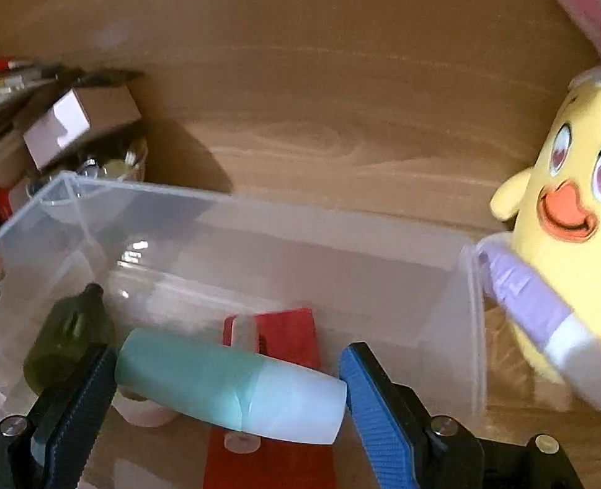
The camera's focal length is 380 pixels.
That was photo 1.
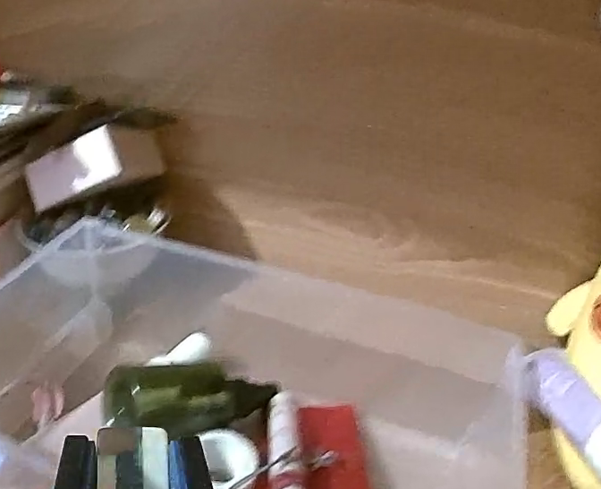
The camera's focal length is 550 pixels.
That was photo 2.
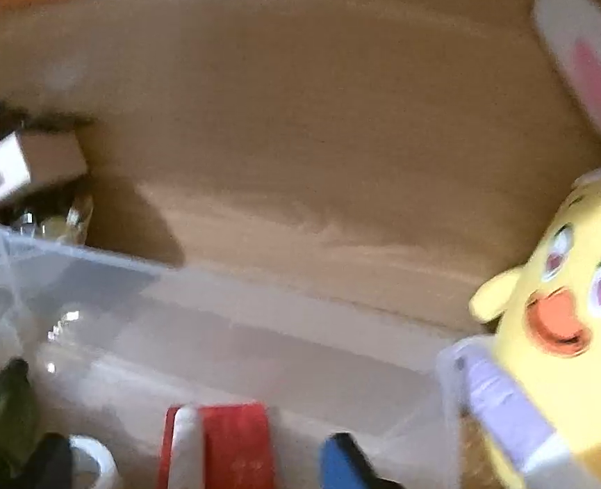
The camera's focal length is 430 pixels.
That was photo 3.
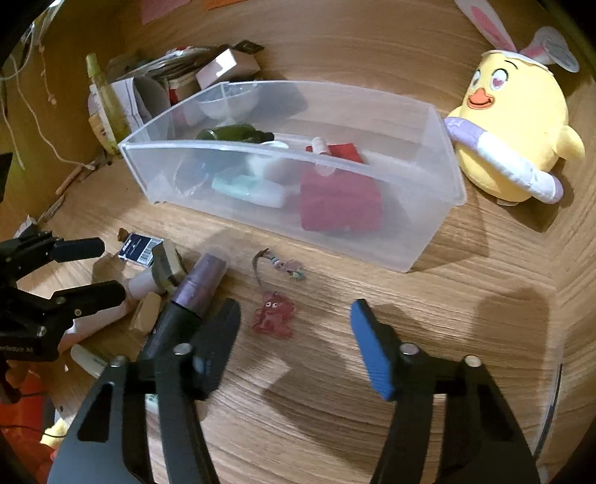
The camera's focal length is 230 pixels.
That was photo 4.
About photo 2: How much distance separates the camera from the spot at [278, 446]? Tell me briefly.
I'd say 24.3 centimeters.
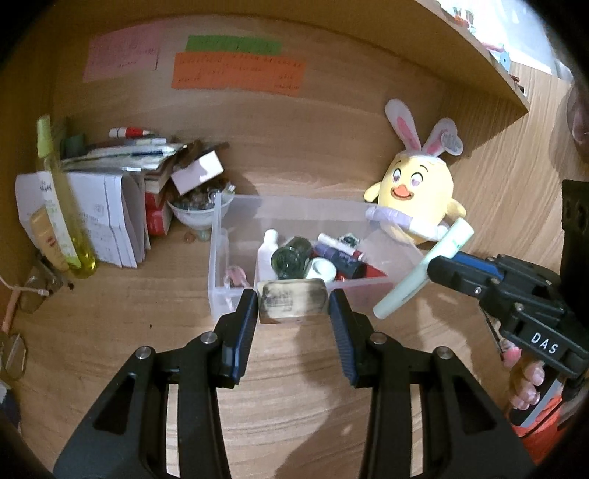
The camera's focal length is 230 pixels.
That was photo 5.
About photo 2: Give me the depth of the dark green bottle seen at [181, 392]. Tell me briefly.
That's 24.3 centimeters.
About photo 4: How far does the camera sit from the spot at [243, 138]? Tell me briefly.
The spot at [243, 138] sits about 19.2 centimeters away.
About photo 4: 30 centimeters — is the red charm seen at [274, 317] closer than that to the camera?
yes
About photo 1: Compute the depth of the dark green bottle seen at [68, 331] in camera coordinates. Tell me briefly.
16.0 centimeters.
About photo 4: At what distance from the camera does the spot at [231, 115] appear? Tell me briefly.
It's about 26.6 centimeters away.
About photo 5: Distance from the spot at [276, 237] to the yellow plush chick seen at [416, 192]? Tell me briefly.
They're about 24.9 centimeters apart.
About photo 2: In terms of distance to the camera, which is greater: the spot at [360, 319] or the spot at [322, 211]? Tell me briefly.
My answer is the spot at [322, 211].
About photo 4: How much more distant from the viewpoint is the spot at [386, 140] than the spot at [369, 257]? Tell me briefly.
Approximately 7.1 centimeters.
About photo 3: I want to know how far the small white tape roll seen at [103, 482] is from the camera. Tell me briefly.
It's 14.2 centimeters away.
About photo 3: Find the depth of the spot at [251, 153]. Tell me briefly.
Its depth is about 27.9 centimeters.
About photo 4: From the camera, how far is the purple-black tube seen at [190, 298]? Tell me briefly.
It's about 12.0 centimeters away.
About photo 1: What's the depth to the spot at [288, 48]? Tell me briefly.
That's 24.5 centimeters.
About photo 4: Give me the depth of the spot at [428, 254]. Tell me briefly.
I'd estimate 15.2 centimeters.
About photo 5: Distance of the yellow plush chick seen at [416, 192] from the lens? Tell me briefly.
Roughly 34.2 centimeters.
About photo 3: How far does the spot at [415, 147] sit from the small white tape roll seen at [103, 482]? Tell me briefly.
Estimated: 24.9 centimeters.
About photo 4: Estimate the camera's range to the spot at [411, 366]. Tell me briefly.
Somewhere near 6.1 centimeters.
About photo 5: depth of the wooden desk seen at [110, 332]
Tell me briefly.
17.2 centimeters, roughly.
